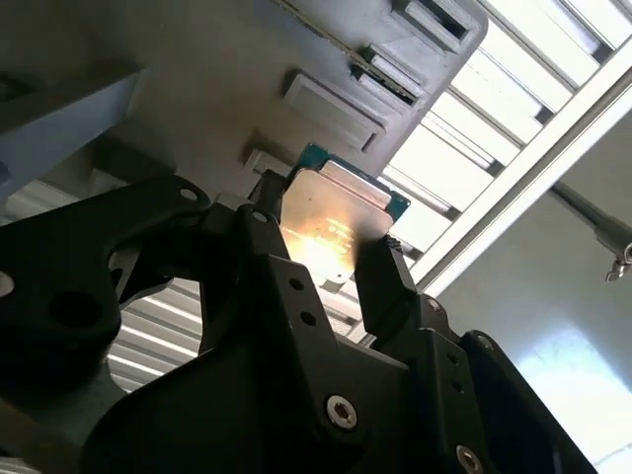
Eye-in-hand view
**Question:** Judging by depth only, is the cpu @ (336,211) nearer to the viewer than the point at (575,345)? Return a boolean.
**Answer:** true

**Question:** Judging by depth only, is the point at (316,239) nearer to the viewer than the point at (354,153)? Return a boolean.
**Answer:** true

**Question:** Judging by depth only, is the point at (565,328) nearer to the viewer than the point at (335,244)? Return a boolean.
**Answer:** false

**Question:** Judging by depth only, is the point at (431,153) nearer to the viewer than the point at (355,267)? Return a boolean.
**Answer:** false

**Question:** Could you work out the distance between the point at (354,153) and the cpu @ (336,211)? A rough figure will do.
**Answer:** 4 in

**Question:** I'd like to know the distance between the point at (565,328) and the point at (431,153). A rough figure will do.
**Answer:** 64 in

